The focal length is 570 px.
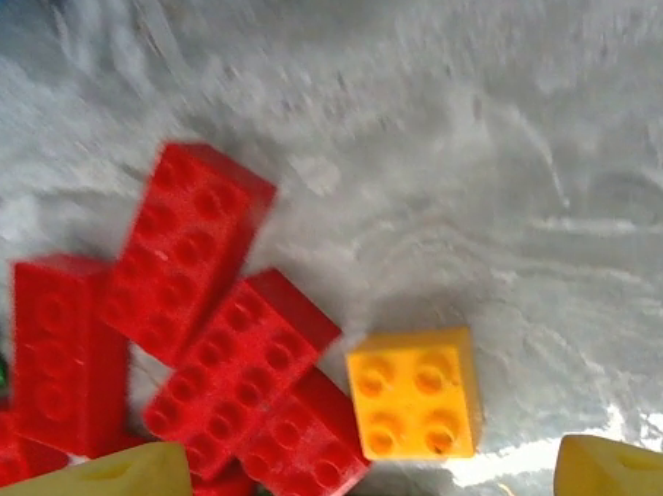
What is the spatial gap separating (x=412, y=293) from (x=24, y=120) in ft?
0.505

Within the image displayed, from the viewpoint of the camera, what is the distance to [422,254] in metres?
0.164

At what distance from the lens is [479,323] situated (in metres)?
0.160

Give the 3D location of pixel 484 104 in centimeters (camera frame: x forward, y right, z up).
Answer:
(15.0, 4.1, 3.8)

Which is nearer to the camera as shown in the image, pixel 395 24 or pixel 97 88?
pixel 395 24

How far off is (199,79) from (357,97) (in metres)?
0.053

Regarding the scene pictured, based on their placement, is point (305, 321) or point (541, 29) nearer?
point (541, 29)

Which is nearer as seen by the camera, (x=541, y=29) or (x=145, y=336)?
(x=541, y=29)

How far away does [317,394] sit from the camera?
0.560ft

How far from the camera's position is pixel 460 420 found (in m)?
0.147

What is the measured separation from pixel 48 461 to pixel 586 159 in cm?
21.4

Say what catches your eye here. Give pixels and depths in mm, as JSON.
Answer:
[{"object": "red brick", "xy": [300, 448], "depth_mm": 167}, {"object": "square orange brick", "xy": [414, 394], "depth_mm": 150}]

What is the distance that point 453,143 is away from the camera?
15.5 centimetres

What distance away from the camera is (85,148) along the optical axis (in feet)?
0.667

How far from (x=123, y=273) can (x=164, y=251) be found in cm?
1.7

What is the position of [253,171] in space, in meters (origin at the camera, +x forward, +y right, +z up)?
(0.180, -0.024, 0.024)

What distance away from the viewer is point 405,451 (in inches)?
6.02

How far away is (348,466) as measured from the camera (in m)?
0.162
